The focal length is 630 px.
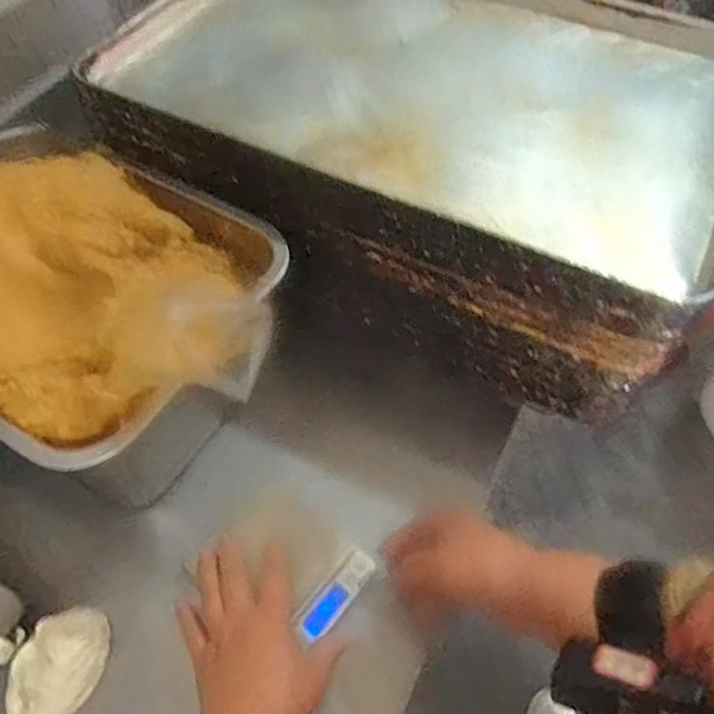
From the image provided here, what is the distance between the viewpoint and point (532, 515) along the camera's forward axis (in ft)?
4.442

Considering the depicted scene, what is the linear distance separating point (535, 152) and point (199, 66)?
354 millimetres

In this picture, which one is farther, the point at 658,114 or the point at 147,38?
the point at 147,38

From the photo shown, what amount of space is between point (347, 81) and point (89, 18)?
1.996 ft

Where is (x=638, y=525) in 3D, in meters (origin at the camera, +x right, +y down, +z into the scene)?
(0.634, 0.378, 1.413)

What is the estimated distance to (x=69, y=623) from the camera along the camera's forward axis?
472 millimetres

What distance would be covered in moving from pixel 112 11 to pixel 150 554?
0.886 m

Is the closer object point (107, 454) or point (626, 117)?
point (107, 454)

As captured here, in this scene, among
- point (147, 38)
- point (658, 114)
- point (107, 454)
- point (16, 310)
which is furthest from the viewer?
point (147, 38)

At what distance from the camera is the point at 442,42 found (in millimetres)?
647

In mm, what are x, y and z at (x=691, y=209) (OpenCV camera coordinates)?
(289, -128, 530)

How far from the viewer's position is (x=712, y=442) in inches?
58.46

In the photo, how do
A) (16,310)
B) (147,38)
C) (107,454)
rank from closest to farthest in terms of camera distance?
(107,454)
(16,310)
(147,38)

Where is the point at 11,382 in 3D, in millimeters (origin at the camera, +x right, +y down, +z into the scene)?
(-250, 18, 460)

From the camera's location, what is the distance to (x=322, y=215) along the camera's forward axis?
21.19 inches

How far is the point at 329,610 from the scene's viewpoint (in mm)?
507

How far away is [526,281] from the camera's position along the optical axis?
0.485 meters

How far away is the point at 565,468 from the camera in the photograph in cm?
140.5

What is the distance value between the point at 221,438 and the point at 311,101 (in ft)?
1.092

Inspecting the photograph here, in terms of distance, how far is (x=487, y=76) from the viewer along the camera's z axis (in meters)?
0.617

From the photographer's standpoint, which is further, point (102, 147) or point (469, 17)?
point (469, 17)

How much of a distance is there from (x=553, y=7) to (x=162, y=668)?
0.759 meters

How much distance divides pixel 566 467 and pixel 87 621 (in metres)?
1.148
